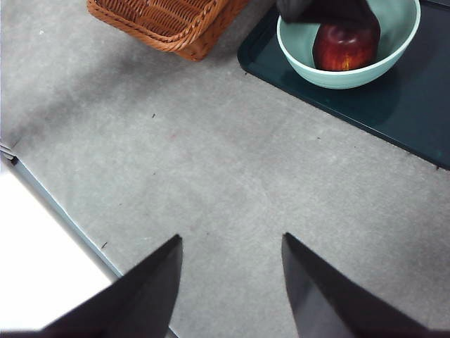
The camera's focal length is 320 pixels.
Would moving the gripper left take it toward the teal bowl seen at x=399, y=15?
no

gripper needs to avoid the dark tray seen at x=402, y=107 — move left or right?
left

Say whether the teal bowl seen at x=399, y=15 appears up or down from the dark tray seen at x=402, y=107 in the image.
up

